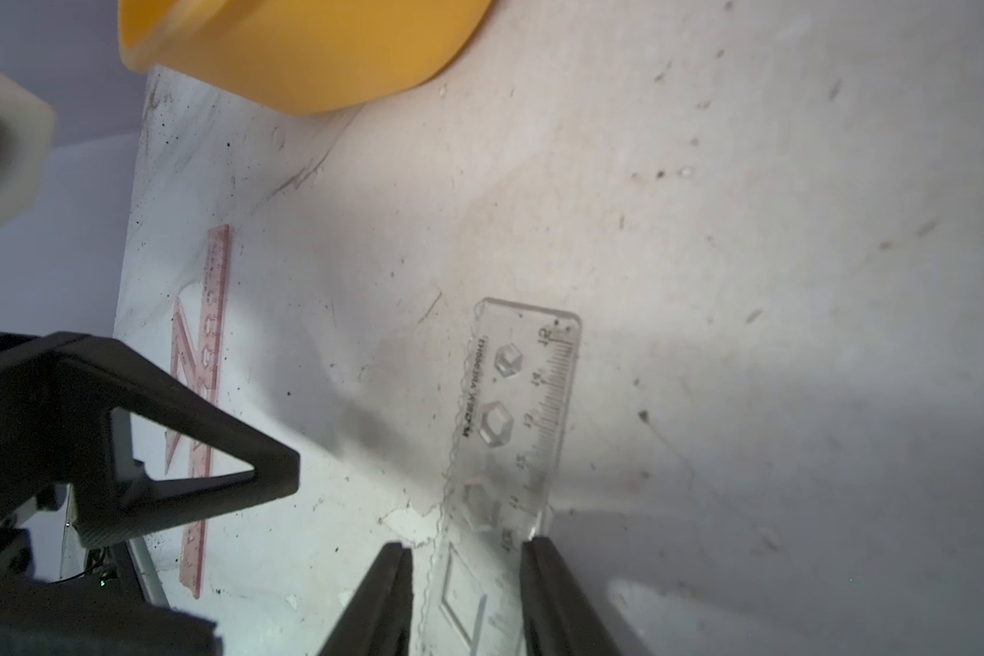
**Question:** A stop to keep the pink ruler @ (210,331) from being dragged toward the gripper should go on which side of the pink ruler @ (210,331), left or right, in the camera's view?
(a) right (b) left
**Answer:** a

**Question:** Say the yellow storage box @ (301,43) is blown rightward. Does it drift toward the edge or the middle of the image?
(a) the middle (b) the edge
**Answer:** a

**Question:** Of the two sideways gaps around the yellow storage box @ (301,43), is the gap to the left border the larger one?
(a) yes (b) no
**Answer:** b

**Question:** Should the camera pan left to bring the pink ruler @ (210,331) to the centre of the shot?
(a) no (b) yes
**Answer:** b

